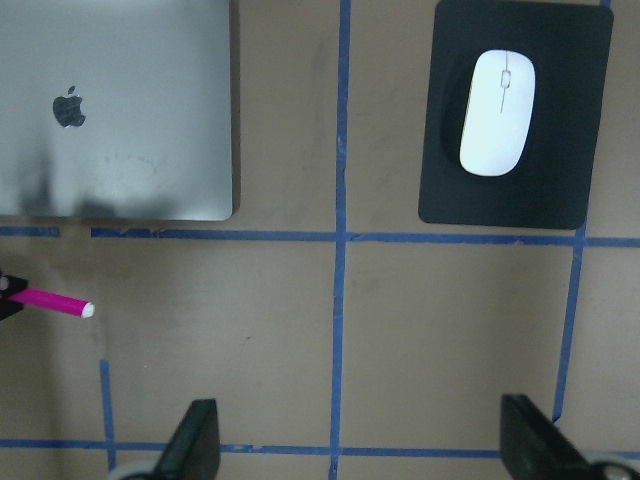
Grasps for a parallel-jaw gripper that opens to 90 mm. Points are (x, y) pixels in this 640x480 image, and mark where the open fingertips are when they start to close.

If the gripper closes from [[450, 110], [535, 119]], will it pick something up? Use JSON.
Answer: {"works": true}

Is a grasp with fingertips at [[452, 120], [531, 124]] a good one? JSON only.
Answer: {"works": true}

